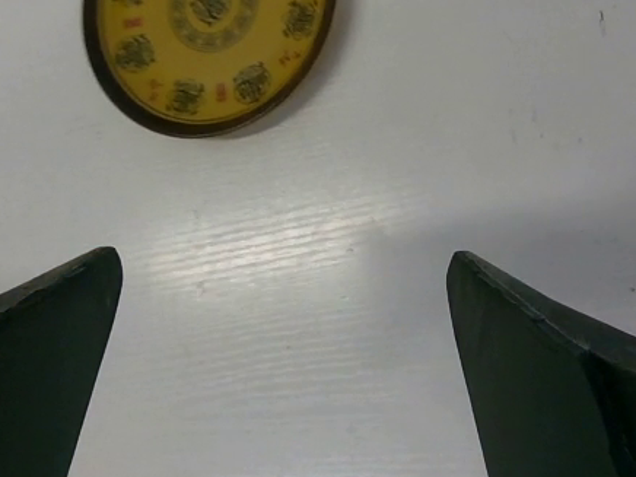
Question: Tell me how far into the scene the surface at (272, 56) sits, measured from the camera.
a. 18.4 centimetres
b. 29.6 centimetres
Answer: b

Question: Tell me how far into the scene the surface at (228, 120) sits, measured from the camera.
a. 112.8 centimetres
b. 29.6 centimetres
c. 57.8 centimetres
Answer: b

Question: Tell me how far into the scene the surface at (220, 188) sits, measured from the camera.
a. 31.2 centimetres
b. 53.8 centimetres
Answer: a

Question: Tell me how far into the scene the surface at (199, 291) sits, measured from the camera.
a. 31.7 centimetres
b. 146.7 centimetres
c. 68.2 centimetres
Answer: a

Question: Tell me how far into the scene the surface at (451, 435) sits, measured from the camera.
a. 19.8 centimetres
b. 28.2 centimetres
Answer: b

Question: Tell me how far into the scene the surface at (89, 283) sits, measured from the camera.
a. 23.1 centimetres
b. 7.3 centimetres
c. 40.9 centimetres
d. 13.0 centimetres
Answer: d

